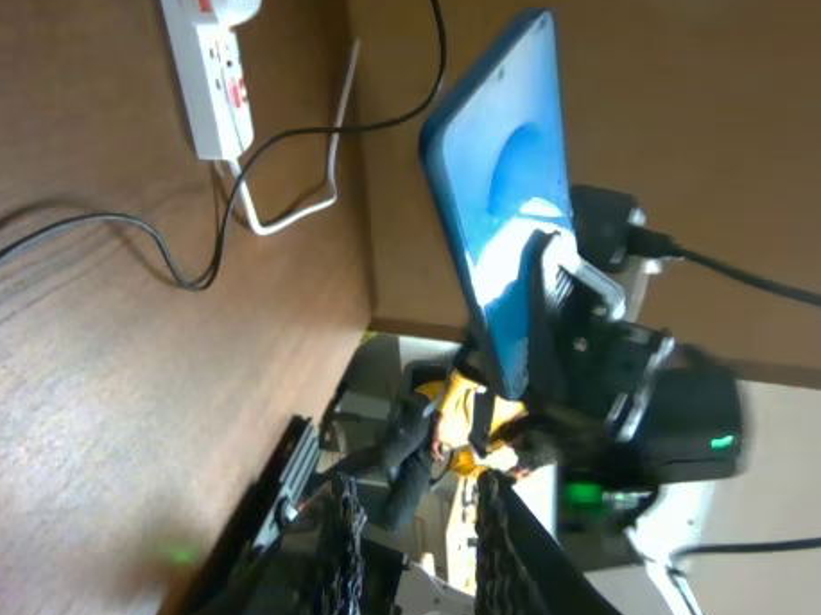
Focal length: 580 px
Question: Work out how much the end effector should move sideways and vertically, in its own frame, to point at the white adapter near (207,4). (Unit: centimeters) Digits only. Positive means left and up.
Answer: [+15.2, +8.1]

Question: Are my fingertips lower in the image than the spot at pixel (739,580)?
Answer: no

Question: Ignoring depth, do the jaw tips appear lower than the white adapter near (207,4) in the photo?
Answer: yes

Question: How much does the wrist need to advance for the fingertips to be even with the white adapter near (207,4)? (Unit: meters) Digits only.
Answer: 0.373

